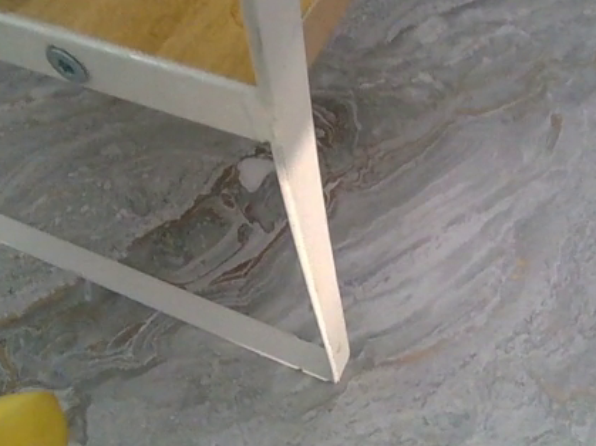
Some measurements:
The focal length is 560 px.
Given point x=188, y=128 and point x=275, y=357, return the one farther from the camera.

point x=188, y=128

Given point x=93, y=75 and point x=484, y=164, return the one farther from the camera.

point x=484, y=164

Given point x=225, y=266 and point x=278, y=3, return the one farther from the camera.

point x=225, y=266

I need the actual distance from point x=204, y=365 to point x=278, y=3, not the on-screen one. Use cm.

18.2

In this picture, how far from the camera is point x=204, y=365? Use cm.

22.6

